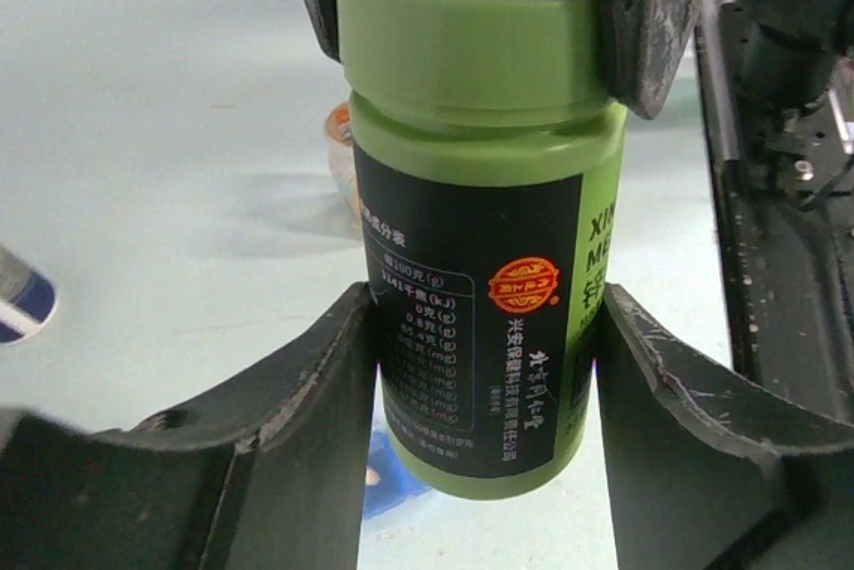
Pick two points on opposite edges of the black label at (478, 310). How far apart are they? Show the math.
Real size ~ 3.7 cm
Edges: (378, 312), (569, 309)
Size in the image = sqrt((569 - 378)**2 + (312 - 309)**2) = 191 px
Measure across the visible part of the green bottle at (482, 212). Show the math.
Real size ~ 4.4 cm
Edges: (364, 228), (614, 196)
Size in the image = sqrt((614 - 364)**2 + (228 - 196)**2) = 252 px
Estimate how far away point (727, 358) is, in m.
0.379
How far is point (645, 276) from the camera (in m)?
0.416
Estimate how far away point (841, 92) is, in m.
0.480
